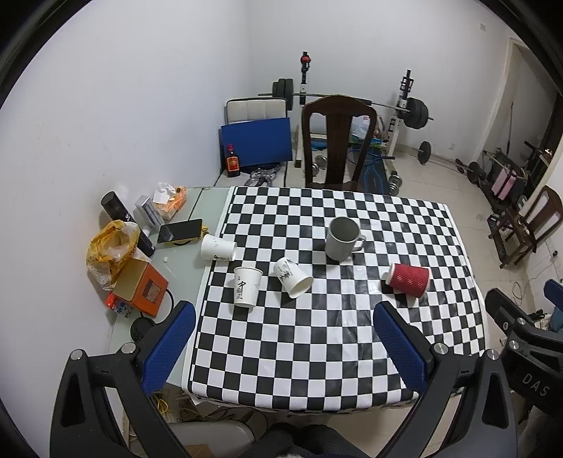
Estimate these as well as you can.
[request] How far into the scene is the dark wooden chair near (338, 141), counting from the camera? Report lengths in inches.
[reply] 48.2in or so.
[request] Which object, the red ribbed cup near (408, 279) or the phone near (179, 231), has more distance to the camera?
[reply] Probably the phone.
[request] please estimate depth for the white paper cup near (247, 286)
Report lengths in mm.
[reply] It's roughly 651mm from the lens.
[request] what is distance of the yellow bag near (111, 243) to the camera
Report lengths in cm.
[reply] 52.5cm, roughly.
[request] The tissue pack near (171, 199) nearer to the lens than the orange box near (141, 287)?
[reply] No
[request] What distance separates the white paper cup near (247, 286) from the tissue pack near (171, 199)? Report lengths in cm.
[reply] About 49.4cm apart.
